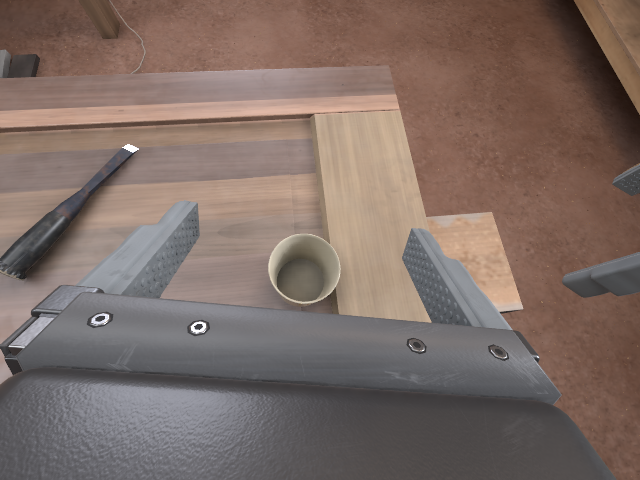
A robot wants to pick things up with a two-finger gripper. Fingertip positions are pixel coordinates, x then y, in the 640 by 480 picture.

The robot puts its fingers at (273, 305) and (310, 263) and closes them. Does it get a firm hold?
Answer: Yes

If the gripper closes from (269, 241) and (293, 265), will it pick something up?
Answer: Yes

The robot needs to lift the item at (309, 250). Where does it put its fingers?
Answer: [[317, 274], [345, 274]]

